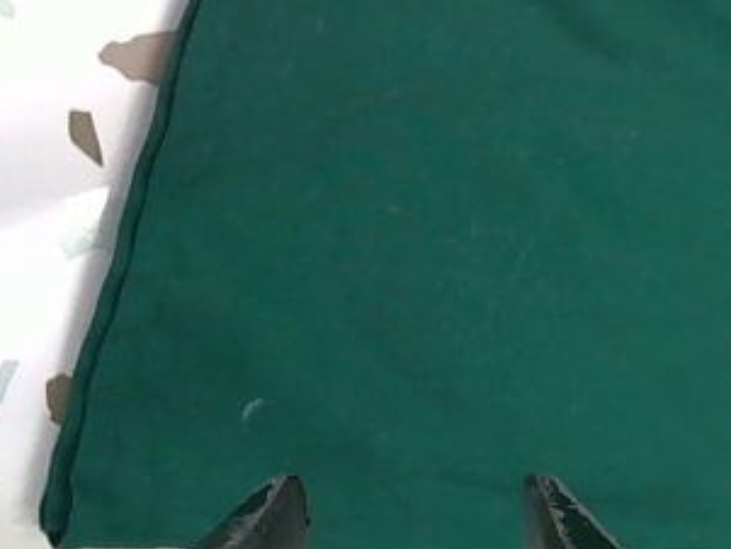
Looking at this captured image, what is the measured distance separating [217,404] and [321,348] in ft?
0.098

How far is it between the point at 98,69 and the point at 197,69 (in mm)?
20

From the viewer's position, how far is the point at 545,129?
25.5cm

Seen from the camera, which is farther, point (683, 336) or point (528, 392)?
point (683, 336)

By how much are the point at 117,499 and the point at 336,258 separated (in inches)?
3.11

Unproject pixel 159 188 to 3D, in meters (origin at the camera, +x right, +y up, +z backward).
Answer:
(-0.044, 0.018, -0.213)

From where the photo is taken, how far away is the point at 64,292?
0.216 m

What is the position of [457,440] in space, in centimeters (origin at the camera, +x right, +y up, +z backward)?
(2.8, -5.0, -28.0)

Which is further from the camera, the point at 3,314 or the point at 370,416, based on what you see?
the point at 370,416

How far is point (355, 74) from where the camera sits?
0.738 feet

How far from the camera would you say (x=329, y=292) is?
24.2 cm

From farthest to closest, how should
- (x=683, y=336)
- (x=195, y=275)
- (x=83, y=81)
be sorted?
(x=683, y=336)
(x=195, y=275)
(x=83, y=81)

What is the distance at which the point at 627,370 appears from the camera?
0.302 m

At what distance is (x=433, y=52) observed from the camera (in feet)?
0.761

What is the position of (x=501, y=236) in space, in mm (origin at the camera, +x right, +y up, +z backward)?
(38, 10, -261)

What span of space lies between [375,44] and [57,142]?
0.074m

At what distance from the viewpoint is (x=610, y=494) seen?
32.0cm

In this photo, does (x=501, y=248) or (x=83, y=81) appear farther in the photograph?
(x=501, y=248)

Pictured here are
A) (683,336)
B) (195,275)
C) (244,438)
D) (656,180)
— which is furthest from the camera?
(683,336)

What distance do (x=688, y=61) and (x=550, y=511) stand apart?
18.8cm

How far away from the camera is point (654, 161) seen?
27.6cm

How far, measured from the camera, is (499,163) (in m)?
0.251

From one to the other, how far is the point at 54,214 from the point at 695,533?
267mm
